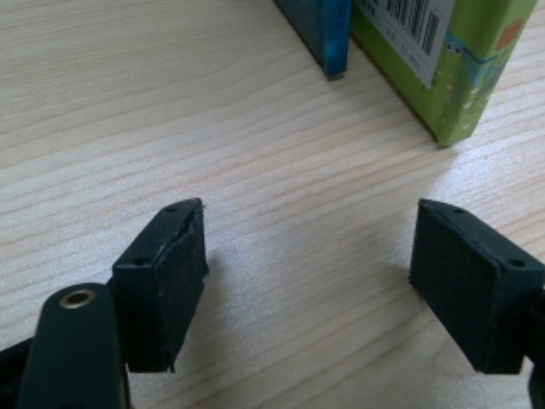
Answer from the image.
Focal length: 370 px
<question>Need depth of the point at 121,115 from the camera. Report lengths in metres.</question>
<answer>About 0.139 m</answer>
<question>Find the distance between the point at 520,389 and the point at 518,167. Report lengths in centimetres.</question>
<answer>About 7.1 cm</answer>
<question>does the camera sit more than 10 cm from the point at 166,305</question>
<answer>No</answer>
